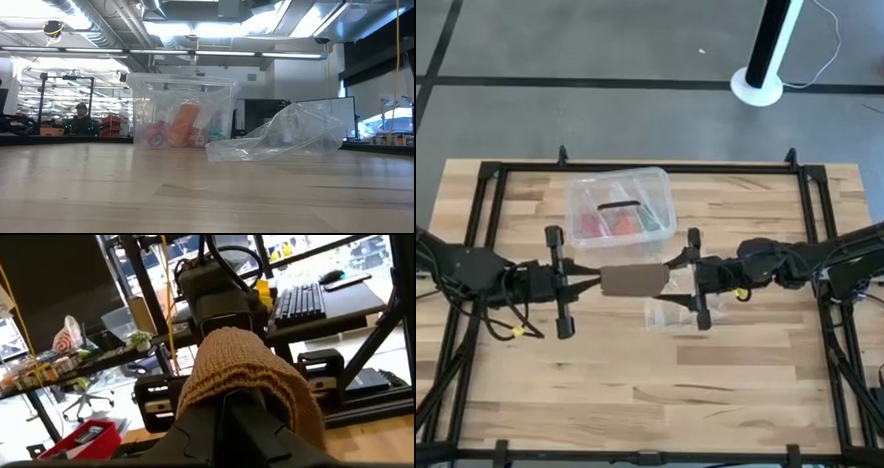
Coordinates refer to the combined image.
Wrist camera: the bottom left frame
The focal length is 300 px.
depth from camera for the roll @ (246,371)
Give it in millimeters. It's about 102 mm away.
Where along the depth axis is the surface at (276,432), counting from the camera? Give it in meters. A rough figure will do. About 0.07 m.
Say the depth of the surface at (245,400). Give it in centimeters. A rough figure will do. The surface at (245,400) sits about 10 cm away.
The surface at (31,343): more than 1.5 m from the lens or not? yep
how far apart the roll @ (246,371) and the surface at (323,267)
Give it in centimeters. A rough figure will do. Somewhere around 323 cm.
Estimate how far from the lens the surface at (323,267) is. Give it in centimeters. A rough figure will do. It's about 301 cm away.
